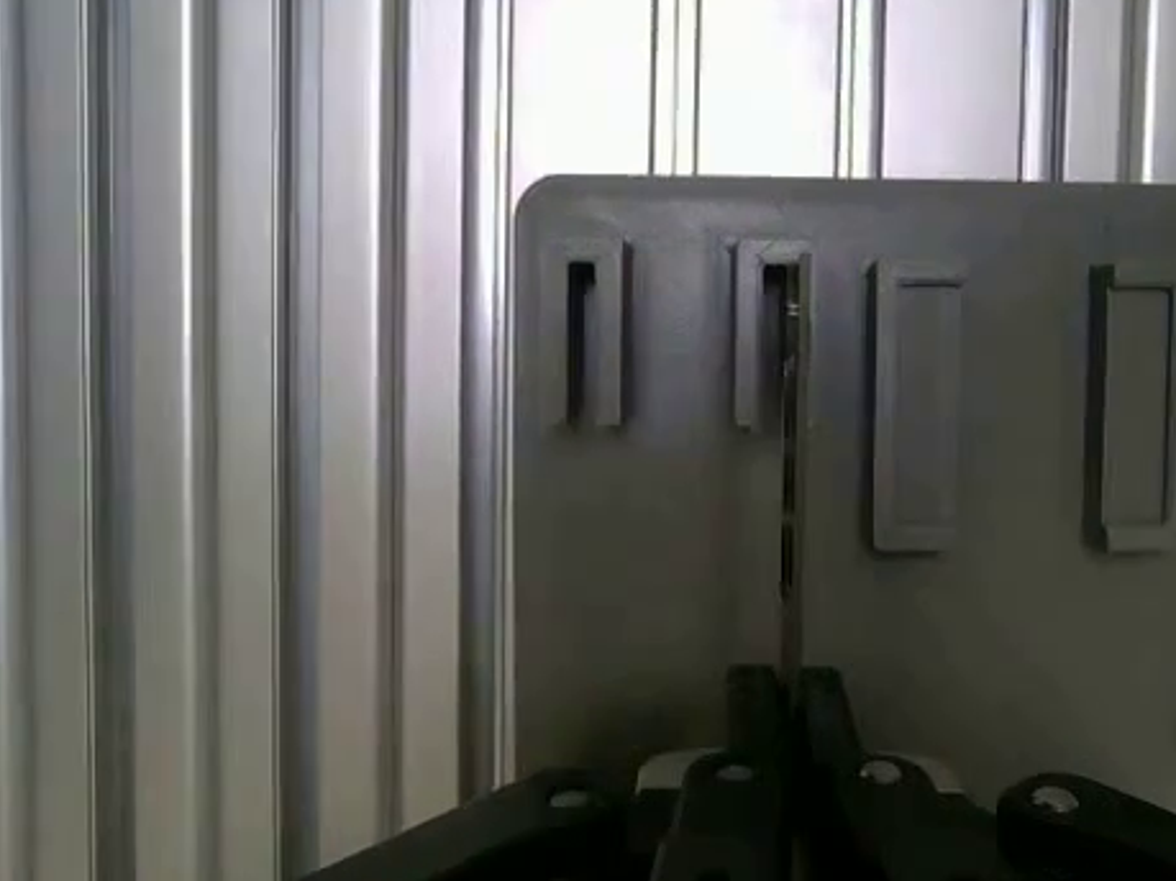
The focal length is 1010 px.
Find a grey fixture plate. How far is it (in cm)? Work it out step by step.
Pixel: (1008, 638)
Edge pixels: (989, 796), (1003, 184)
Span in pixels = √((1003 − 989)² + (796 − 184)²) = 612 px
Actual span ≈ 12.9 cm
Distance from the camera = focal length × actual span ÷ span in pixels = 1010 × 12.9 ÷ 612 = 21.3 cm
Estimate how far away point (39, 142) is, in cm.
21.1
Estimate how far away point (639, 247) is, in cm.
20.7
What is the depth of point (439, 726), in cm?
21.8
